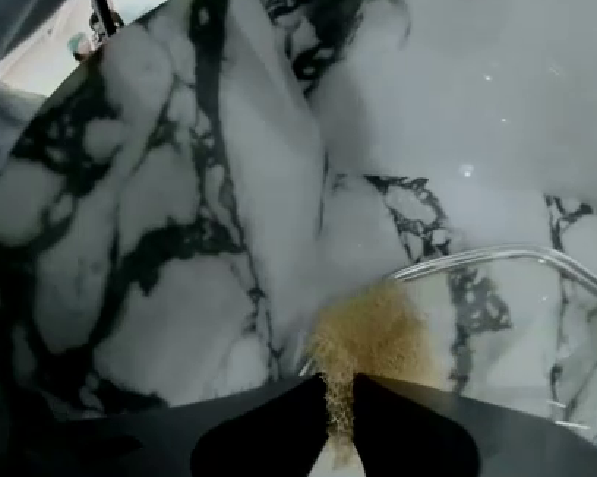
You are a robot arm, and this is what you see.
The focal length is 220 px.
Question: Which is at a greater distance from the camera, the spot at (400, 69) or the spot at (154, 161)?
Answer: Given the spot at (400, 69) and the spot at (154, 161), the farther one from the lens is the spot at (400, 69).

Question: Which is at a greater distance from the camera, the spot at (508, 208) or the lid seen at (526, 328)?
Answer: Given the spot at (508, 208) and the lid seen at (526, 328), the farther one from the lens is the spot at (508, 208).

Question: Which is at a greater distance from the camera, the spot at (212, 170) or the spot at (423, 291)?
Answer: Given the spot at (212, 170) and the spot at (423, 291), the farther one from the lens is the spot at (423, 291).

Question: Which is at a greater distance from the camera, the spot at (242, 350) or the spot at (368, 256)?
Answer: Given the spot at (242, 350) and the spot at (368, 256), the farther one from the lens is the spot at (368, 256).

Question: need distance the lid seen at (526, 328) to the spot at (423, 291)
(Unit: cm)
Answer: The Euclidean distance from the lid seen at (526, 328) to the spot at (423, 291) measures 7.8 centimetres.

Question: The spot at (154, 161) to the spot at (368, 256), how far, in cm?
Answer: A straight line from the spot at (154, 161) to the spot at (368, 256) would be 13.9 centimetres long.

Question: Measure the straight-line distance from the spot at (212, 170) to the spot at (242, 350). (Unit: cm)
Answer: The actual distance between the spot at (212, 170) and the spot at (242, 350) is close to 8.4 centimetres.

